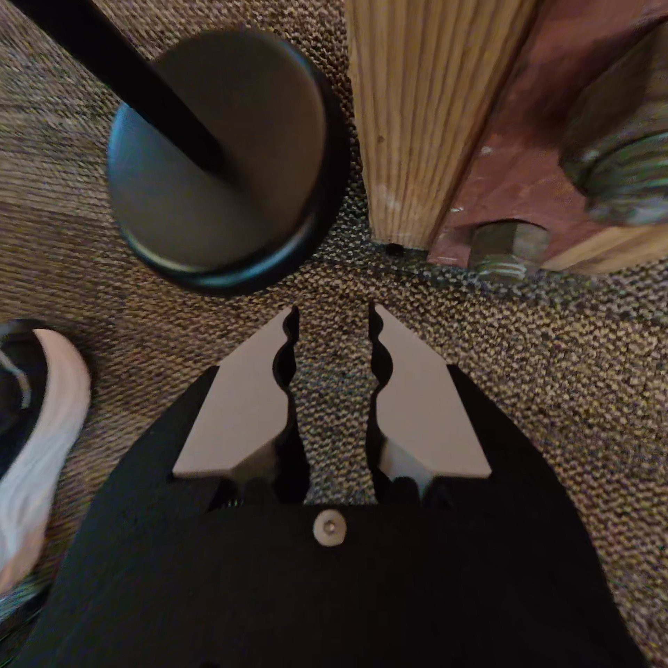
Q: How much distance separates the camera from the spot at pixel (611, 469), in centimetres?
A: 21.7
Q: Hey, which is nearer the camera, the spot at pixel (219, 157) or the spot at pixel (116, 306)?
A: spot at pixel (219, 157)
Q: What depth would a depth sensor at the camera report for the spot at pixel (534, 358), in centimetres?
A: 22.8
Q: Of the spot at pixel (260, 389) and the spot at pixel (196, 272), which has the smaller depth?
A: spot at pixel (260, 389)
